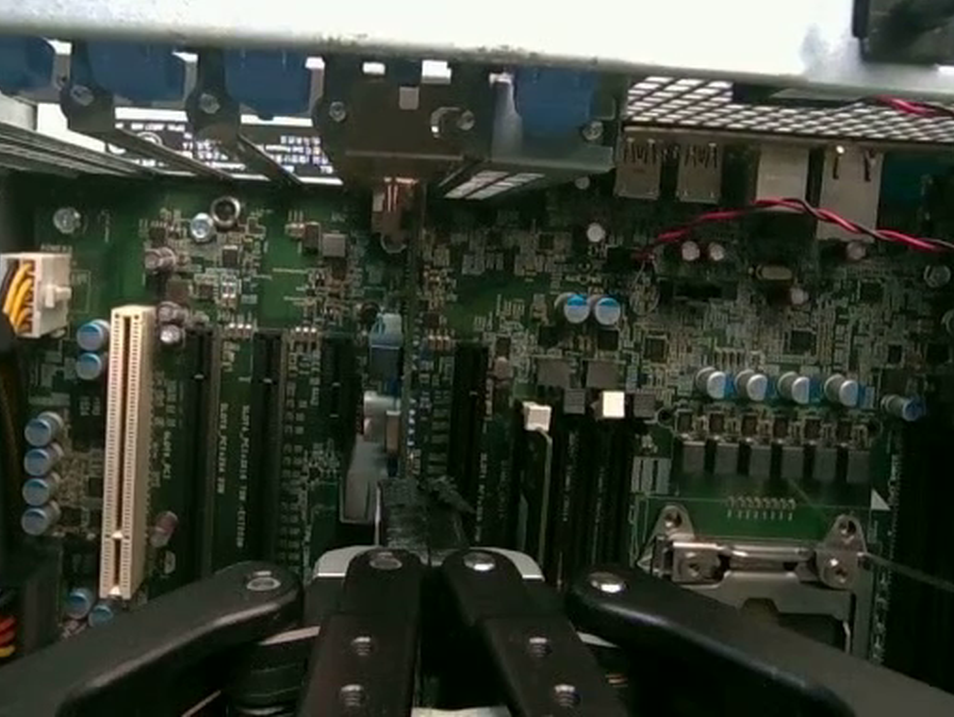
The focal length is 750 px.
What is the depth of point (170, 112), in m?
0.122
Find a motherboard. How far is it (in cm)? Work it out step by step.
Position in the image: (568, 382)
Edges: (28, 398), (910, 425)
Apparent span = sqrt((910 - 28)^2 + (425 - 398)^2) = 882 px
Physical span: about 27.6 cm
Distance from the camera = focal length * physical span / apparent span = 750 * 27.6 / 882 = 23.5 cm
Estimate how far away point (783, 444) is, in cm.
22.8
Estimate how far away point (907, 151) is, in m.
0.200
